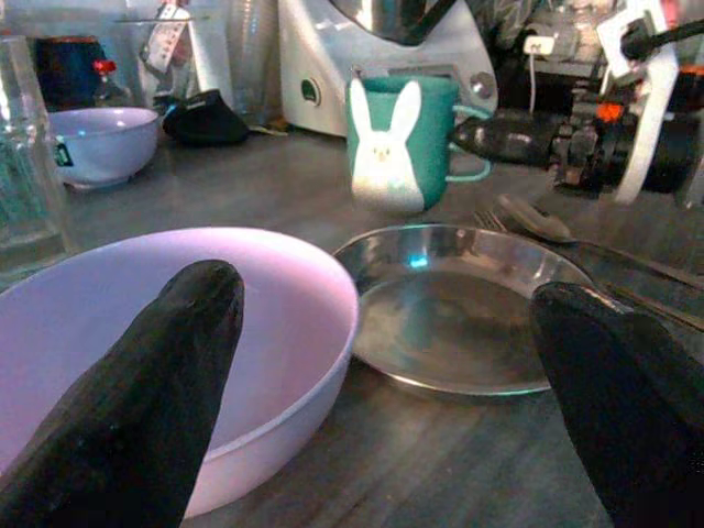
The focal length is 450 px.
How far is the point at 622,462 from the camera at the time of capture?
72 mm

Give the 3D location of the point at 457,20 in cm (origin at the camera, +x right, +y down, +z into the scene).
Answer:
(15.0, -36.5, 66.5)

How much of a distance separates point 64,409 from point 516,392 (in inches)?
6.62

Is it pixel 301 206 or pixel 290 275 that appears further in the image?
pixel 301 206

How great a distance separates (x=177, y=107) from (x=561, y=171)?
495 mm

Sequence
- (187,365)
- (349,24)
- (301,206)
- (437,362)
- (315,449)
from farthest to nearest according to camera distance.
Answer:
(349,24) > (301,206) > (437,362) > (315,449) > (187,365)

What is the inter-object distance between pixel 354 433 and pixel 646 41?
247mm

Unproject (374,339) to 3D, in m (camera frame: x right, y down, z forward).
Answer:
(0.010, 0.040, 0.243)

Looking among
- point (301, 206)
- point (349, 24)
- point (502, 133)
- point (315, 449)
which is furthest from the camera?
point (349, 24)

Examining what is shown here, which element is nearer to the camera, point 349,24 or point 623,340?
point 623,340

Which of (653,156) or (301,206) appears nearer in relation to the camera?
(653,156)

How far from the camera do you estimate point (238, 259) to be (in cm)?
22.9

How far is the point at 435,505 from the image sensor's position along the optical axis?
0.17 metres

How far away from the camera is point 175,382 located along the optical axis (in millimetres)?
66

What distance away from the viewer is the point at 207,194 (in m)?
0.45

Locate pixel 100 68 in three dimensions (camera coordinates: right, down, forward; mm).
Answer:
(-301, -231, 524)

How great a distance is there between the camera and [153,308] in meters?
0.08

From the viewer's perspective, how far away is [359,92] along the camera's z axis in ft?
1.00

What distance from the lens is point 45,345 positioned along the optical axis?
176 millimetres

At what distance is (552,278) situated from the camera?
278 millimetres

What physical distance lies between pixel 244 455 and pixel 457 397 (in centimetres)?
9.8

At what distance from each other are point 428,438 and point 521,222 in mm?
236

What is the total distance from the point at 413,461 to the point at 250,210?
0.29 metres
